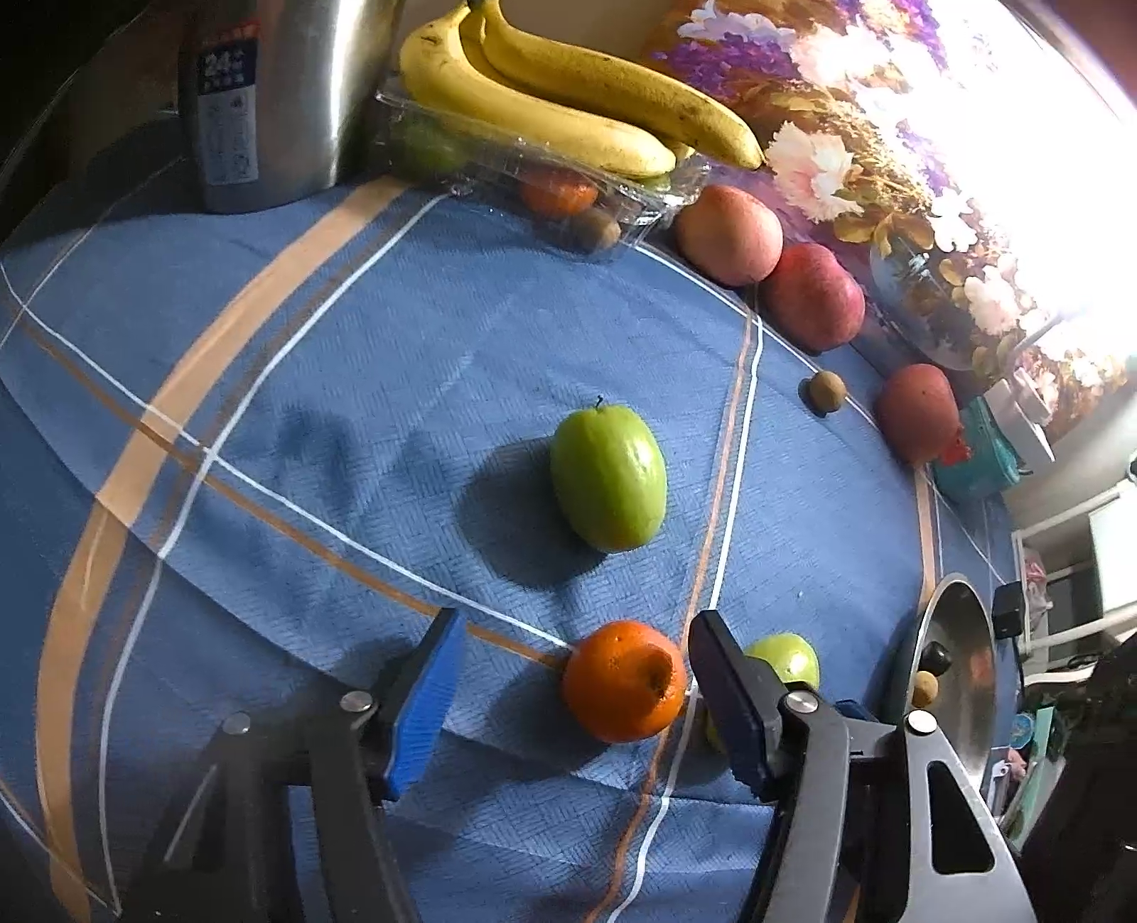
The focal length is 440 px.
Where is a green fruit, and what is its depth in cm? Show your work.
Pixel: (610, 476)
Opposite edges: (582, 409), (637, 547)
Apparent size = √((637 − 582)² + (547 − 409)²) = 149 px
Real size ≈ 4.8 cm
Distance = focal length × real size ÷ apparent size = 440 × 4.8 ÷ 149 = 14.2 cm
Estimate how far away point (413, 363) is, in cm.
15.3
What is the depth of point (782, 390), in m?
0.23
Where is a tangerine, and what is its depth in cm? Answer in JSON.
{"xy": [625, 677], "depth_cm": 11.6}
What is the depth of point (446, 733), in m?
0.12
